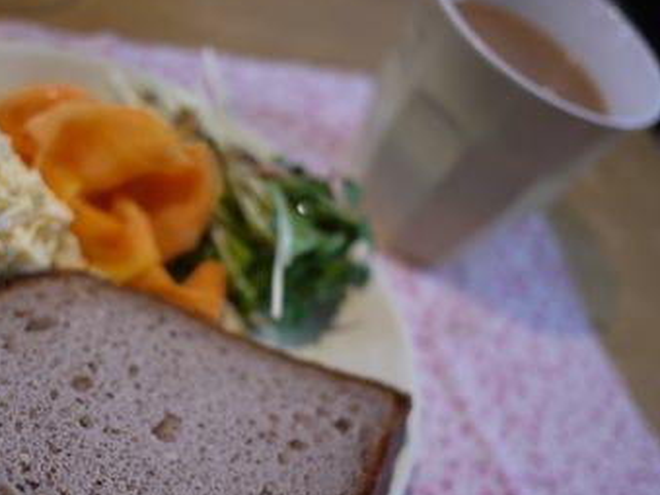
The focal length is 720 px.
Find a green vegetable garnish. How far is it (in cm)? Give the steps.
Pixel: (271, 227)
Opposite edges: (119, 78), (331, 316)
Span in pixels = sqrt((331 - 119)^2 + (316 - 78)^2) = 319 px
Physical span ≈ 9.7 cm
Distance = focal length * physical span / span in pixels = 720 * 9.7 / 319 = 21.9 cm
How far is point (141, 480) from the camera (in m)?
0.162
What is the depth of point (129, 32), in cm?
27.2
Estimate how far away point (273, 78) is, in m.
0.287
